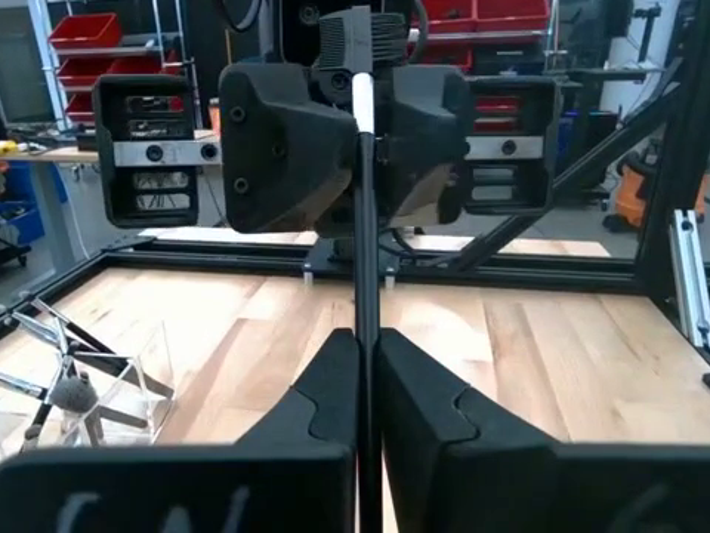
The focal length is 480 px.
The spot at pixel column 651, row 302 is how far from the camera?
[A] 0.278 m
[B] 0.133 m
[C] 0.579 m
C
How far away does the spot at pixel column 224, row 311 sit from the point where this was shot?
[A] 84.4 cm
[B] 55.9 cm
B
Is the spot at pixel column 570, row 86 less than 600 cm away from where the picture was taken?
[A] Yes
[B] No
A
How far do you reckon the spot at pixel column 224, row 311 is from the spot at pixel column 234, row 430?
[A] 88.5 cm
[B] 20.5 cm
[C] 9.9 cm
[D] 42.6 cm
B
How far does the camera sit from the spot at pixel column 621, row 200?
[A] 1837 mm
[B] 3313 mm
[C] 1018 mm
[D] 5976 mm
B
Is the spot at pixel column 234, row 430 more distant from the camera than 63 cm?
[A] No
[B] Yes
A
